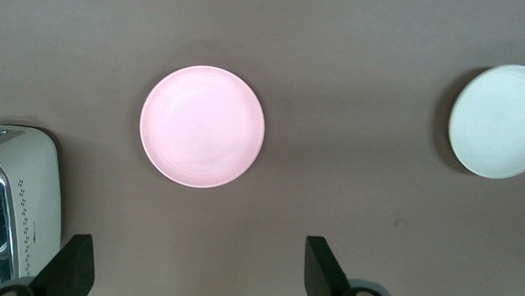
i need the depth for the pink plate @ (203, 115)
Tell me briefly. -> In this image, the depth of the pink plate @ (203, 115) is roughly 23.9 in.
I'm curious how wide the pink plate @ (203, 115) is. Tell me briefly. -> To fit around the pink plate @ (203, 115), the fingers should spread 7.9 in.
